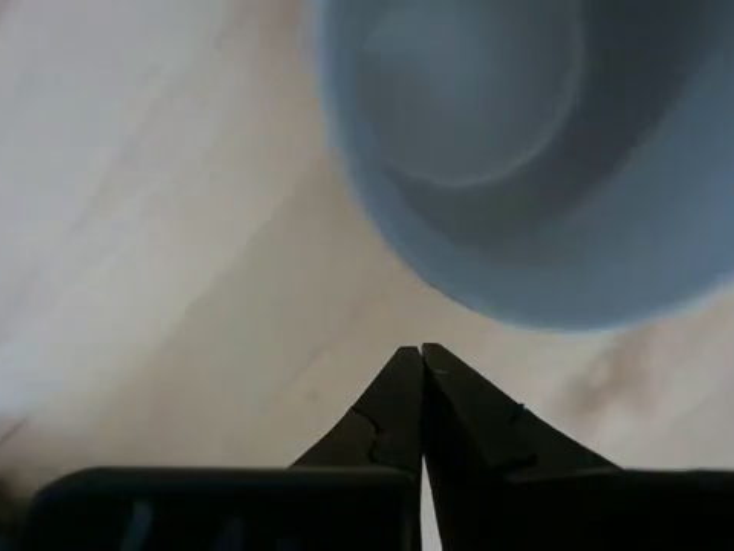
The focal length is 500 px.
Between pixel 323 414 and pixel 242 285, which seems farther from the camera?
pixel 323 414

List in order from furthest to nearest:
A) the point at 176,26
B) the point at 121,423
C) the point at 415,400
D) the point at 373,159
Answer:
1. the point at 121,423
2. the point at 373,159
3. the point at 176,26
4. the point at 415,400

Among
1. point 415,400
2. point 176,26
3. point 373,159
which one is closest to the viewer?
point 415,400

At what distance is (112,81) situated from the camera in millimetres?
139

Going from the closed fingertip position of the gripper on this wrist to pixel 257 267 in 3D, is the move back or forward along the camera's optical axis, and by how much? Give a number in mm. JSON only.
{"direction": "forward", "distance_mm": 57}

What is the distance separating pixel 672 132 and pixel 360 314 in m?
0.114

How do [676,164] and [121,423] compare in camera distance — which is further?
[121,423]

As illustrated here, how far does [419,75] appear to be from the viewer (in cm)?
15.4

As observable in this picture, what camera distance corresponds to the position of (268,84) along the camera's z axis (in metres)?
0.146

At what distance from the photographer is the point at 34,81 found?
13.6 cm

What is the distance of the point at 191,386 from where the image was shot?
0.179 meters

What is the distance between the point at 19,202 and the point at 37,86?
0.115ft

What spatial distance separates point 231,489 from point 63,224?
147 millimetres

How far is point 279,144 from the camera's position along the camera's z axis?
153 mm

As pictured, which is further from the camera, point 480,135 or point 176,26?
point 480,135

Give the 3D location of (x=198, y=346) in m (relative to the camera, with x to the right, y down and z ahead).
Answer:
(-0.060, 0.025, 0.174)

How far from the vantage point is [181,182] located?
0.500 ft

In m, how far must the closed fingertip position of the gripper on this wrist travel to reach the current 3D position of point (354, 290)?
0.069

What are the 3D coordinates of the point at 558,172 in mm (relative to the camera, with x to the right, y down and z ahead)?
(64, -35, 166)

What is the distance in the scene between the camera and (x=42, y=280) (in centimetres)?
15.6

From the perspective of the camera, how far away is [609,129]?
16.0 centimetres

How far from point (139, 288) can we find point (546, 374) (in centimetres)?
15.8

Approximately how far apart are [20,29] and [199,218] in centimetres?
6.7

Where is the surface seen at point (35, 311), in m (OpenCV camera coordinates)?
(-0.109, 0.012, 0.160)

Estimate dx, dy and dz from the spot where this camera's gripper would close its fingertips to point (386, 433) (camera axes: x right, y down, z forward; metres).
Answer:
(-0.006, 0.001, -0.044)

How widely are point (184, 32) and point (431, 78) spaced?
0.242 ft

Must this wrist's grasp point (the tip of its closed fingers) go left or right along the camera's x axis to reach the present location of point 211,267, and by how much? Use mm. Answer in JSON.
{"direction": "left", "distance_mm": 60}
